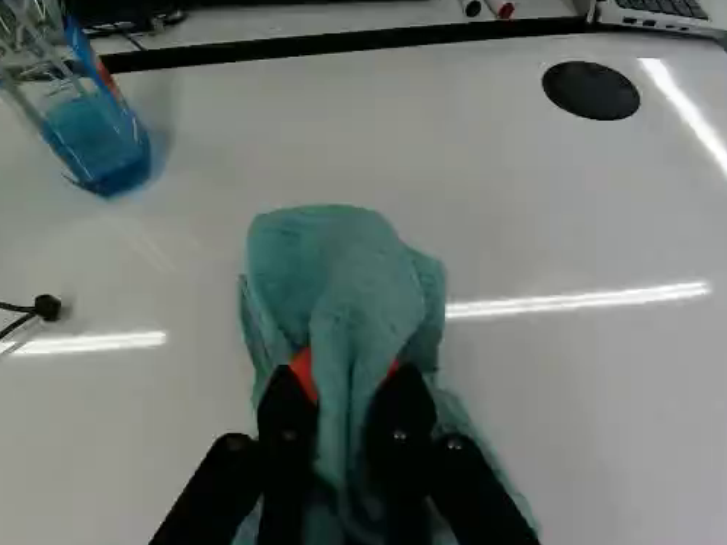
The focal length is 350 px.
Of point 361,148 and the green towel at 343,276, is the latter farther from the camera? Write 1 for yes and 0 for no.
0
Along the viewing direction, how far away is point 124,496? In cm, please.
16.7
Say the depth of point 32,147. In cm, please.
29.8
The bottle at 90,122 is how far from the camera? In cm, please.
23.1
Estimate the camera's range to point 355,189. In cm, please.
28.5
Determine whether point 31,404 is positioned at a distance of less than 12cm from the camera. Write 1 for yes and 0 for no.
0
Tell me the distance from the viewpoint to point 511,448. In cm, please.
19.1
